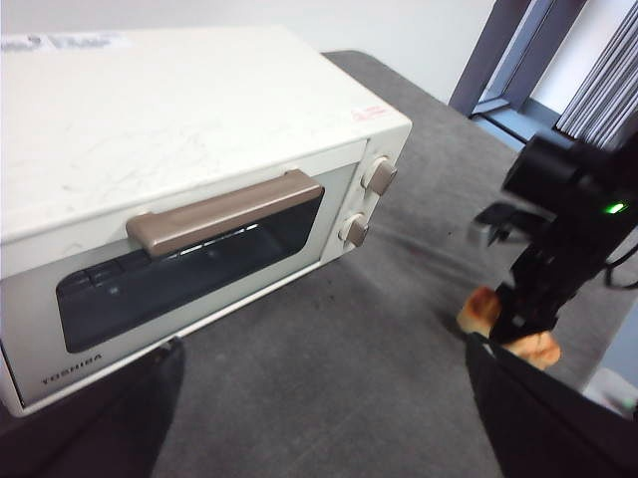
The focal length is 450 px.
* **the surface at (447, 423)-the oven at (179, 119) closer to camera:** The oven at (179, 119)
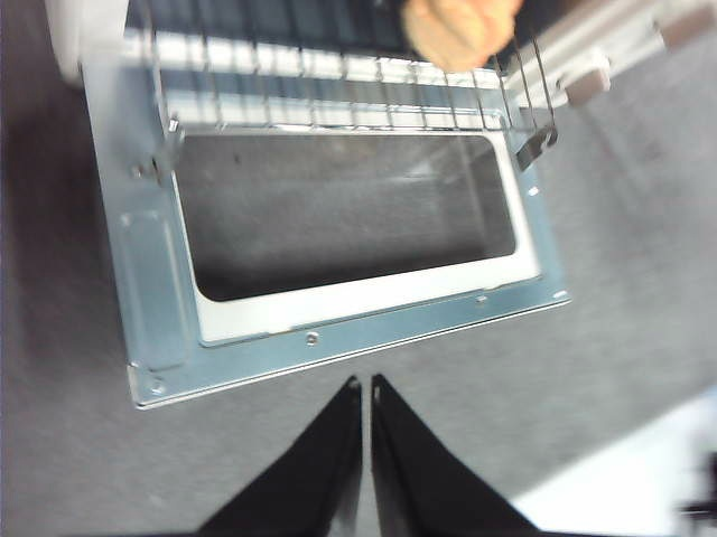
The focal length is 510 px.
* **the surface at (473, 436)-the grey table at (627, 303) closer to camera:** The surface at (473, 436)
